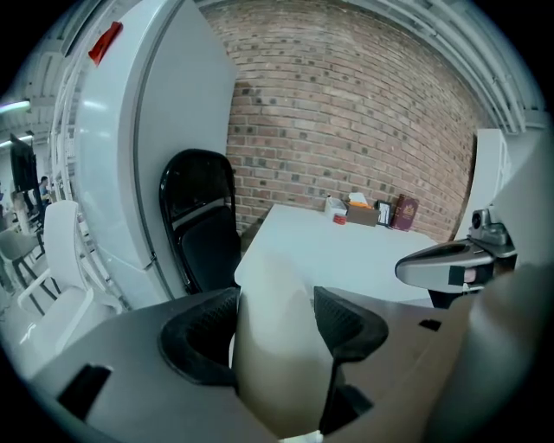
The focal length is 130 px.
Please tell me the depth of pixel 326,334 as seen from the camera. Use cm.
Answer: About 6.7 cm
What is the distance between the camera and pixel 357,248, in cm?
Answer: About 41.0 cm
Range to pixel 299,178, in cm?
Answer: About 72.6 cm
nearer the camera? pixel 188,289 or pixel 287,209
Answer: Pixel 188,289
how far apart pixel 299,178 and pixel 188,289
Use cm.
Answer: About 74.3 cm
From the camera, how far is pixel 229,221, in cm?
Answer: About 67.5 cm
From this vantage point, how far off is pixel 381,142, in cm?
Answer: About 58.8 cm
